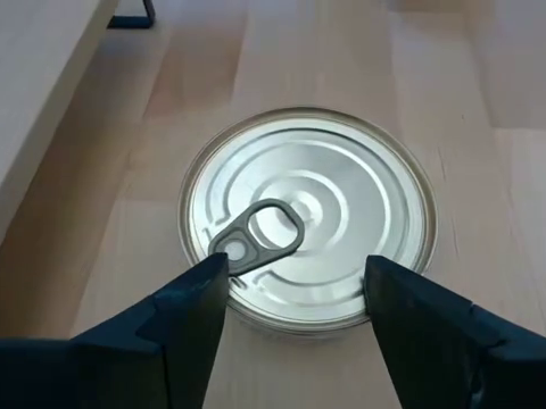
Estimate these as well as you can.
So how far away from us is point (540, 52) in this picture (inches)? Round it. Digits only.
8
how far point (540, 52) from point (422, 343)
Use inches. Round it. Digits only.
8
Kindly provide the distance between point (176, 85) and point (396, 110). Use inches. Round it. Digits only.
5
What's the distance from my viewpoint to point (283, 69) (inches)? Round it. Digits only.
8
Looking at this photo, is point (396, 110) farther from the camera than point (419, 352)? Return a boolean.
true
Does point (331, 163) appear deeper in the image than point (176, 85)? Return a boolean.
false
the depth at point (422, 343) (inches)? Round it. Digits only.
3
